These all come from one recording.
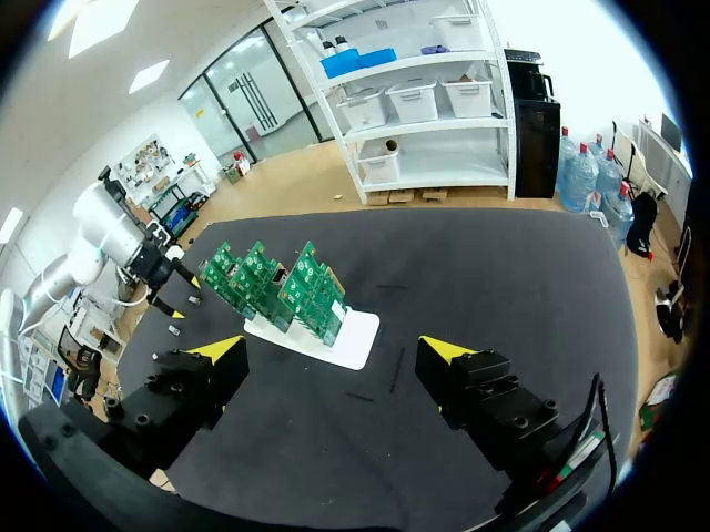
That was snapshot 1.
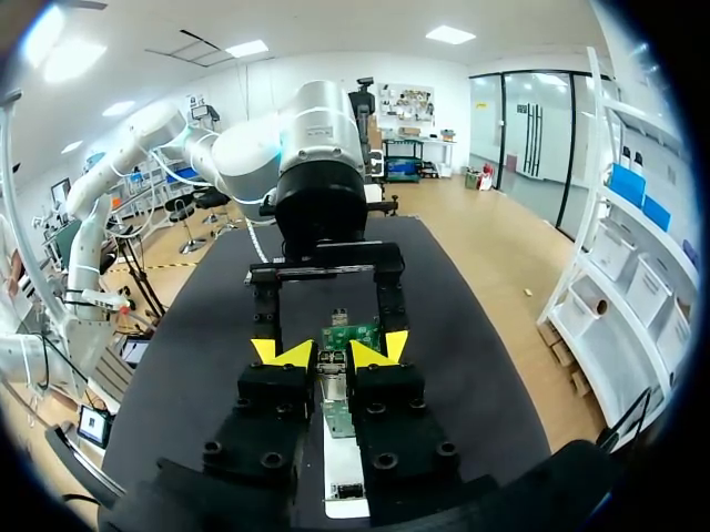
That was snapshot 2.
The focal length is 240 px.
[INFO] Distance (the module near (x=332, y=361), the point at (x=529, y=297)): 1.850 m
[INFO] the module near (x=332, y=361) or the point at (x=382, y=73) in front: the module near (x=332, y=361)
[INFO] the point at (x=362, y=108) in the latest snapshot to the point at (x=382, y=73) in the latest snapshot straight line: 2.256 m
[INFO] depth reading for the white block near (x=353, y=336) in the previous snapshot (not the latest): 0.296 m
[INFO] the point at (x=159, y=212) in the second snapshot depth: 3.648 m
